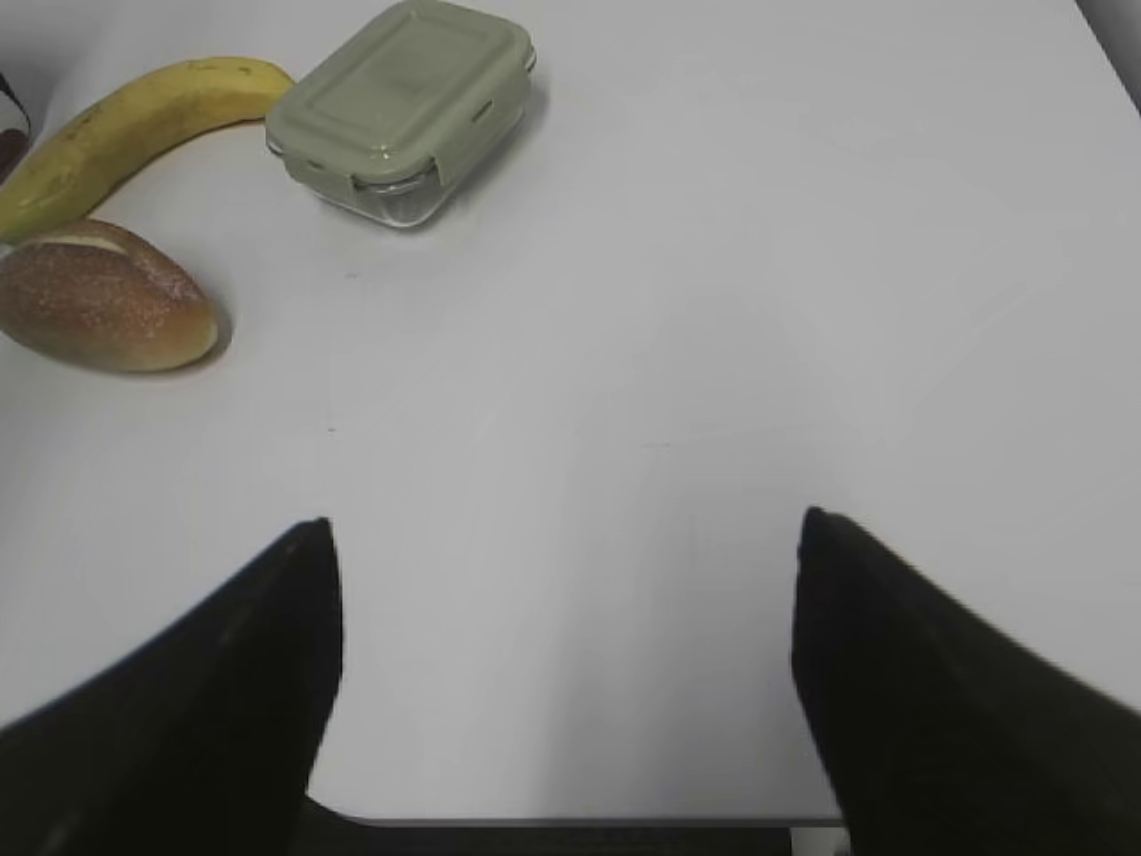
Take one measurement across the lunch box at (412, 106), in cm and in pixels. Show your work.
Actual span ~ 10.4 cm
Opposite edges: (343, 45), (477, 165)
Apparent span = sqrt((477 - 343)**2 + (165 - 45)**2) = 180 px
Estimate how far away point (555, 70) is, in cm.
56.1
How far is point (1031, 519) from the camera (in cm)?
35.9
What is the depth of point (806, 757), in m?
0.315
